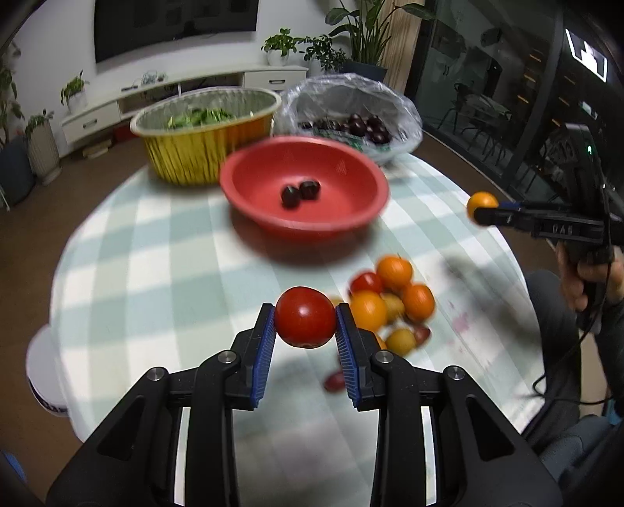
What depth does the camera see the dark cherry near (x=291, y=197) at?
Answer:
29.5 centimetres
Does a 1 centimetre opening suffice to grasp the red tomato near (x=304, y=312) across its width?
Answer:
Nope
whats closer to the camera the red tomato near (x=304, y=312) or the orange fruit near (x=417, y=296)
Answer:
The red tomato
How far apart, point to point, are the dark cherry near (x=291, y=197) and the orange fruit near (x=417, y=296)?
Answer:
18.6 centimetres
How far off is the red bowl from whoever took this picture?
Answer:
30.6 centimetres
